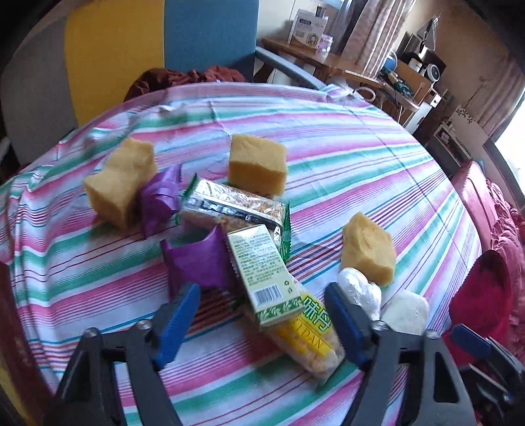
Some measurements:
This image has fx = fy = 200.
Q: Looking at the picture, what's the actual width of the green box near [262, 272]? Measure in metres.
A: 0.030 metres
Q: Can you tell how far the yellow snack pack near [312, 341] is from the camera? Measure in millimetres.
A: 135 millimetres
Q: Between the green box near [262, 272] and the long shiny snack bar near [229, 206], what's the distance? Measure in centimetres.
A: 7.5 centimetres
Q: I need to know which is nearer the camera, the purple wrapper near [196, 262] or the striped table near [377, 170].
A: the purple wrapper
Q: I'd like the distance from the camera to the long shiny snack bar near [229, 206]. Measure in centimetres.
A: 17.8 centimetres
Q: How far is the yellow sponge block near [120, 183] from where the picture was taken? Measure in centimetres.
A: 14.0 centimetres
